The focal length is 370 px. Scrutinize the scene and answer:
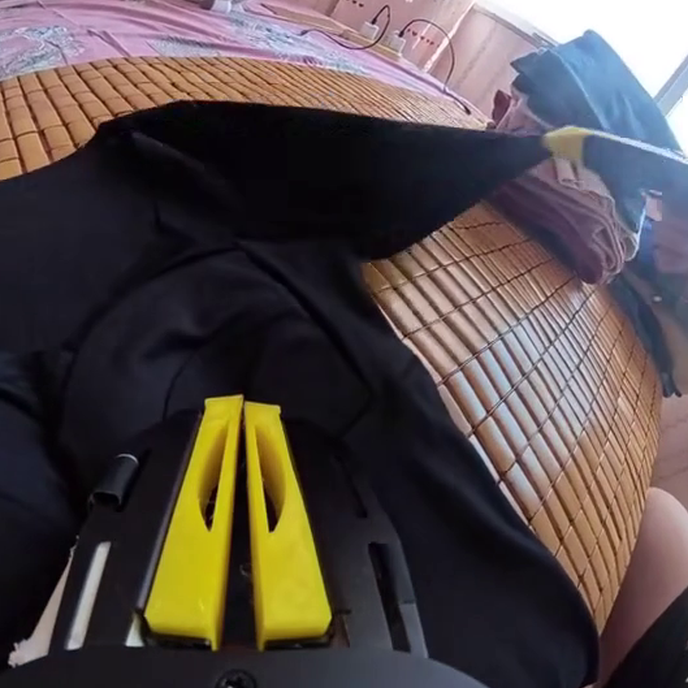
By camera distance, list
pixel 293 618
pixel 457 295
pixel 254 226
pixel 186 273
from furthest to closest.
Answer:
1. pixel 457 295
2. pixel 254 226
3. pixel 186 273
4. pixel 293 618

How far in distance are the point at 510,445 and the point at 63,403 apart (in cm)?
27.7

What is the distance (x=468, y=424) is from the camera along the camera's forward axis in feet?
0.789

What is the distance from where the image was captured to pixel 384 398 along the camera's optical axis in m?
0.200

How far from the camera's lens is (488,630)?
0.506 feet

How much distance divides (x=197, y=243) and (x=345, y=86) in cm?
52.5

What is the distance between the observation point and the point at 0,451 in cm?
9.5

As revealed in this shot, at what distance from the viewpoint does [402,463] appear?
18.5 centimetres

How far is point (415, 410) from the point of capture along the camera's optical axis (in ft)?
0.659

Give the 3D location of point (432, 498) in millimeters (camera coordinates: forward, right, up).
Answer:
(181, 49, -78)

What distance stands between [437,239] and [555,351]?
16.6 cm

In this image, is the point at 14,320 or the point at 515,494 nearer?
the point at 14,320

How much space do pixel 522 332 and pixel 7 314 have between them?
0.396m

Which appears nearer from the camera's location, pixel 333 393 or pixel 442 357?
pixel 333 393

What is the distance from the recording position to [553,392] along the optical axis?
0.317 metres

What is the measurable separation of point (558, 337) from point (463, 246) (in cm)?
14.4

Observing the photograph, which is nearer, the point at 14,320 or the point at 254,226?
the point at 14,320

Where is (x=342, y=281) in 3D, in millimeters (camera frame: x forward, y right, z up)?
(241, 0, 41)

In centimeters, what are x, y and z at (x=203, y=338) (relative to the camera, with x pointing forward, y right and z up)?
(17.1, -6.9, 0.4)

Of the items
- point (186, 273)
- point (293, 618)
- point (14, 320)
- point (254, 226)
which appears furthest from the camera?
point (254, 226)

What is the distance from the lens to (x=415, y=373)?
8.61 inches

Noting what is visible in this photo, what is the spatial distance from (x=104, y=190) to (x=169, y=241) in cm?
7.0

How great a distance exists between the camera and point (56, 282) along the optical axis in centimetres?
15.6
